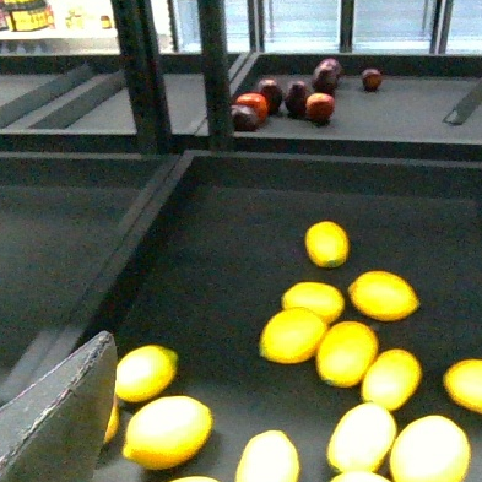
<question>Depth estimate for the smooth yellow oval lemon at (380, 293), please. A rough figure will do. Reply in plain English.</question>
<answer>Along the camera's viewing axis, the smooth yellow oval lemon at (380, 293) is 65 cm out.</answer>
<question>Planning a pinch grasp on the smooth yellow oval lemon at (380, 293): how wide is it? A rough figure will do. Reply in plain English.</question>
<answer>The breadth of the smooth yellow oval lemon at (380, 293) is about 8 cm.</answer>
